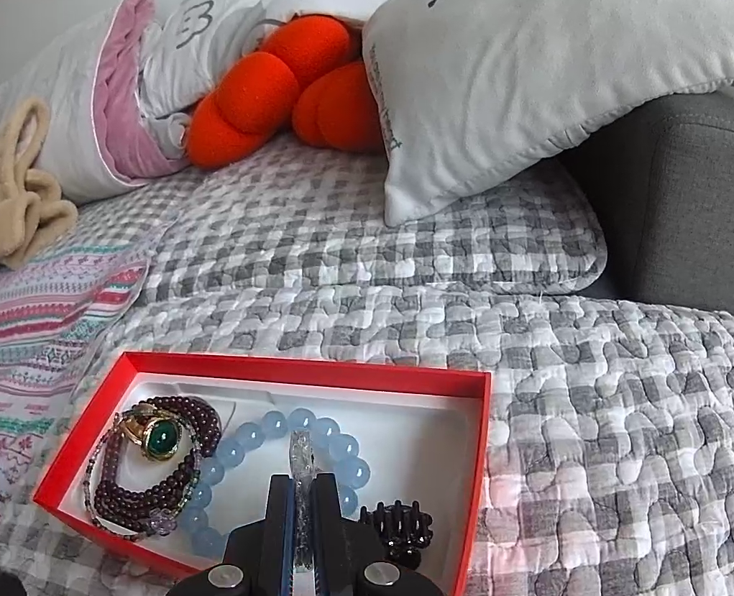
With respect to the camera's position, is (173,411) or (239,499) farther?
(173,411)

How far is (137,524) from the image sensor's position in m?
0.14

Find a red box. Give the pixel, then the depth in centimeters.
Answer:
(388, 379), 16.7 centimeters

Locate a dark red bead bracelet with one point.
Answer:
(144,491)

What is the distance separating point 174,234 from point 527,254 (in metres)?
0.38

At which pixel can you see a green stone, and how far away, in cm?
(159, 440), 16.8 cm

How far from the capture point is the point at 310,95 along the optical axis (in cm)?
58.2

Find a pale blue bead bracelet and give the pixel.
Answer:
(346, 447)

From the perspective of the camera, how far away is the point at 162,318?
330 millimetres

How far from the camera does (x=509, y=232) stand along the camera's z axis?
1.160ft

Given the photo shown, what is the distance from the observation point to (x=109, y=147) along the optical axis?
2.213 feet

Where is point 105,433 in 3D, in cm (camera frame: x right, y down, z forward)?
(-12.7, 6.3, 18.0)

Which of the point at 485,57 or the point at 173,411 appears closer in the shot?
the point at 173,411

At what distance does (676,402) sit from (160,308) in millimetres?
375

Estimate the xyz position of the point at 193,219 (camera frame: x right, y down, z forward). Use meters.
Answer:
(-0.205, -0.100, 0.500)

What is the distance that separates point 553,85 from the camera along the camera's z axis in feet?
0.88

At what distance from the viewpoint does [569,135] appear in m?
0.29

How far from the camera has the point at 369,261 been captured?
361 mm

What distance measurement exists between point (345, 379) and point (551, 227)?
266mm

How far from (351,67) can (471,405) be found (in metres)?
0.54

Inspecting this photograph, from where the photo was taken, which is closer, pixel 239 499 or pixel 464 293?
pixel 239 499
